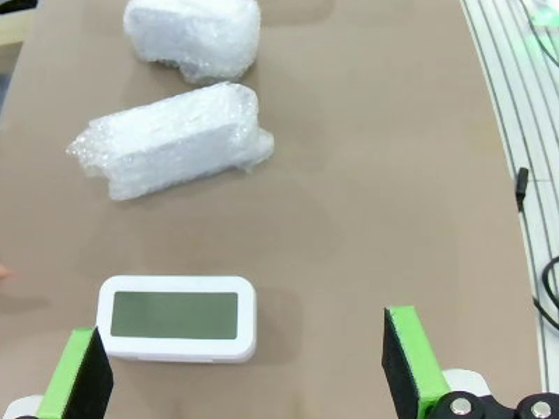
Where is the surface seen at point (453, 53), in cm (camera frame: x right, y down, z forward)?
(21.7, -18.9, 58.2)

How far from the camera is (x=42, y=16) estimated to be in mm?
627

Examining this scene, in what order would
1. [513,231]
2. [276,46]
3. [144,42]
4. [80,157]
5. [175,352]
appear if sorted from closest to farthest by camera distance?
[175,352], [80,157], [513,231], [144,42], [276,46]

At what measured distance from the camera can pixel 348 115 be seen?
0.546 m

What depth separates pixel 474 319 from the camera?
453 mm

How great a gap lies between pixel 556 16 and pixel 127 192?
0.785 m

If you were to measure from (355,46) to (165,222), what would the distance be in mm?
307

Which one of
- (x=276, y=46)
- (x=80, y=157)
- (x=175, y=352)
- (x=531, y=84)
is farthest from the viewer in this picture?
(x=531, y=84)

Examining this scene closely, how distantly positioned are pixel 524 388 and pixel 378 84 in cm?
36.2

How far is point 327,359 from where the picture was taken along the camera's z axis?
1.451ft

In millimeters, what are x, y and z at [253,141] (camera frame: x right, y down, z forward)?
(-24, -65, 480)

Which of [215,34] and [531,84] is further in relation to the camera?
[531,84]

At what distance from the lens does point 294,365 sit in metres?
0.440

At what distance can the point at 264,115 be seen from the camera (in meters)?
0.548

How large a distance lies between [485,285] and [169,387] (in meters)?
0.313

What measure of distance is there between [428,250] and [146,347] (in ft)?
0.912

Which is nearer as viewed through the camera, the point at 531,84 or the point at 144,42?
the point at 144,42

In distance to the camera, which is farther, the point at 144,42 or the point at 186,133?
the point at 144,42

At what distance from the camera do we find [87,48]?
59.6 centimetres

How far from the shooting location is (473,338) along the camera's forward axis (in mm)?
446

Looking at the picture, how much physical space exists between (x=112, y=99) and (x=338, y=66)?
26.8cm

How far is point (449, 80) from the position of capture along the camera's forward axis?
565 mm

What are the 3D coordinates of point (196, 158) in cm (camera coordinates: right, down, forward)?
(-7.9, -4.9, 47.8)
